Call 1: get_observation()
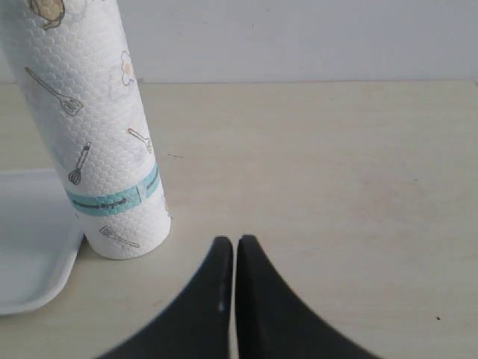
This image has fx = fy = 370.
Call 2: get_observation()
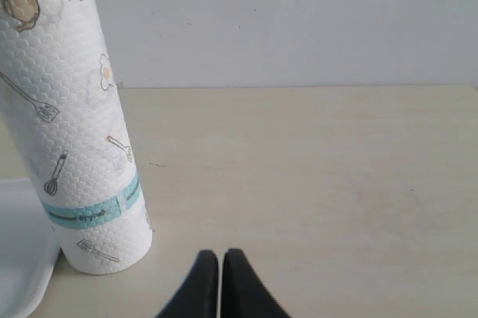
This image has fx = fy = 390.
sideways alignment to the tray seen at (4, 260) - 0.198 m left
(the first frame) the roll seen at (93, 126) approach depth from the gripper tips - 0.156 m
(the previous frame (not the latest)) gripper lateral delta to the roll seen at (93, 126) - 0.100 m left
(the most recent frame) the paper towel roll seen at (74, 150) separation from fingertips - 0.189 m
